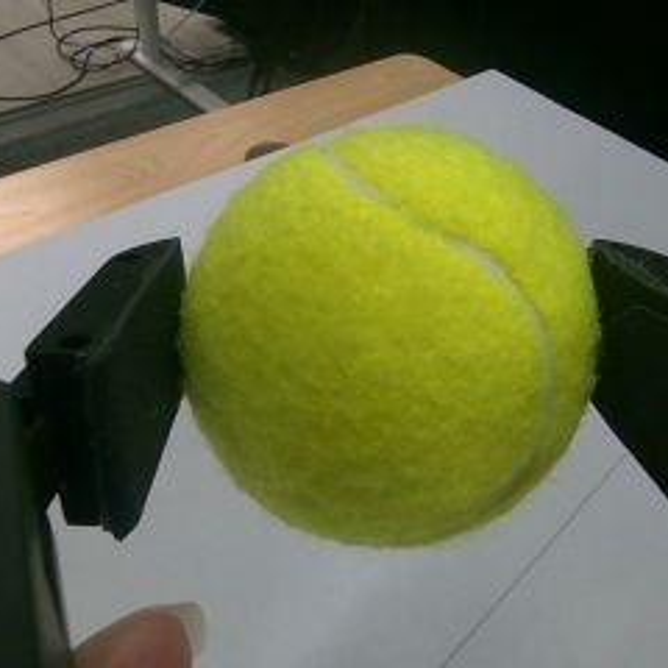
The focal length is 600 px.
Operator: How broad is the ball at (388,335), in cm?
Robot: It measures about 6.6 centimetres.
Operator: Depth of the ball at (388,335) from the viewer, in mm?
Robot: Maybe 81 millimetres.
